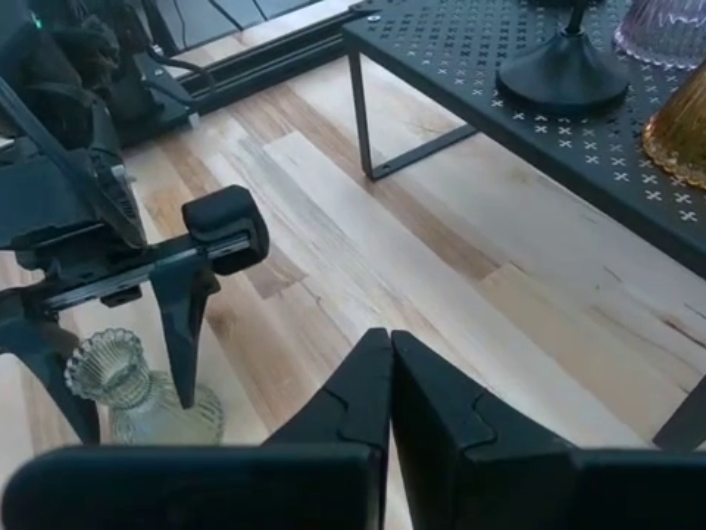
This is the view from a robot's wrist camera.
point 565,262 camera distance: 36 centimetres
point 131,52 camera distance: 48 centimetres
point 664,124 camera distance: 22 centimetres
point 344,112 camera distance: 52 centimetres
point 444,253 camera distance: 37 centimetres
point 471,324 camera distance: 33 centimetres
